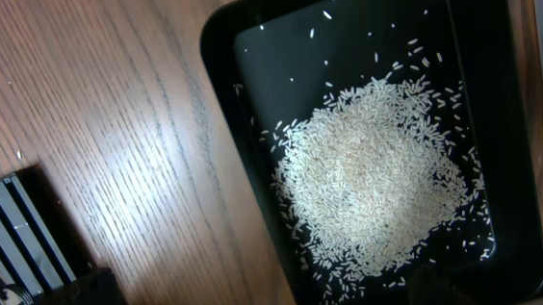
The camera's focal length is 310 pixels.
Should the end effector go left or right so it's aligned with the shallow black rectangular bin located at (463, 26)? Answer in a sentence. The shallow black rectangular bin lies to the gripper's right.
Looking through the gripper camera, what's the vertical distance between the gripper's aim line and the shallow black rectangular bin in mm? Roughly is fine. Answer in a sentence. In the wrist camera image, the vertical offset of the shallow black rectangular bin from the gripper's pointing line is 69 mm up.
Please estimate how far the shallow black rectangular bin lies ahead of the gripper tips along its pointing axis. Use mm. Roughly is fine. Answer in a sentence. Only counting the approach direction, the shallow black rectangular bin is forward of the fingertip plane by 174 mm.
